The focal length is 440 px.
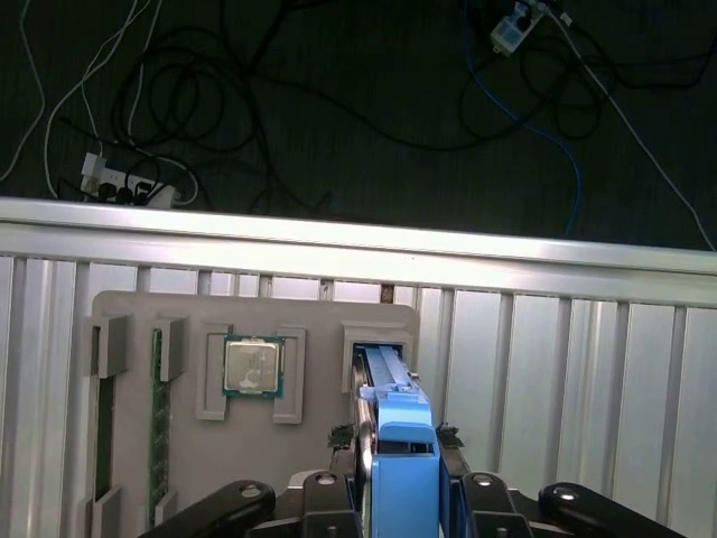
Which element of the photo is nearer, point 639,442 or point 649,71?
point 639,442

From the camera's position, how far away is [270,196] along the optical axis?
1.105 metres

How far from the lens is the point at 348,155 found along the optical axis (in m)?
1.107

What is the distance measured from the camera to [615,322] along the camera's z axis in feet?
0.971

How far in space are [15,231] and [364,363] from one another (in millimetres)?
246

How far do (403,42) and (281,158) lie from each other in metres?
0.423

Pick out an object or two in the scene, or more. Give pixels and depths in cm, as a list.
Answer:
- disk [399, 471]: 12.9 cm
- long green memory stick [158, 415]: 26.3 cm
- square silver processor chip [254, 365]: 26.9 cm
- ribbed aluminium table [560, 370]: 29.6 cm
- pale grey moulded holder tray [136, 309]: 27.7 cm

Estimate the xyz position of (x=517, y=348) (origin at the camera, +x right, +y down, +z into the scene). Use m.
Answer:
(0.106, 0.049, 0.294)

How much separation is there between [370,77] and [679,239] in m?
0.899

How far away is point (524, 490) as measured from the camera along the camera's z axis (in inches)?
11.65

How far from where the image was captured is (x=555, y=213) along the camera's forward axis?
1127mm

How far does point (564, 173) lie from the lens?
112.5 cm

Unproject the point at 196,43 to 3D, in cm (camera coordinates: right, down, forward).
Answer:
(-40.3, -57.6, 109.4)

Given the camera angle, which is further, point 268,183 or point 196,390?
point 268,183

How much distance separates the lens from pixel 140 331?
277mm

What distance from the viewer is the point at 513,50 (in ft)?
3.621

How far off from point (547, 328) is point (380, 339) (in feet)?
0.395

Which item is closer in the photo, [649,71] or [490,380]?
[490,380]
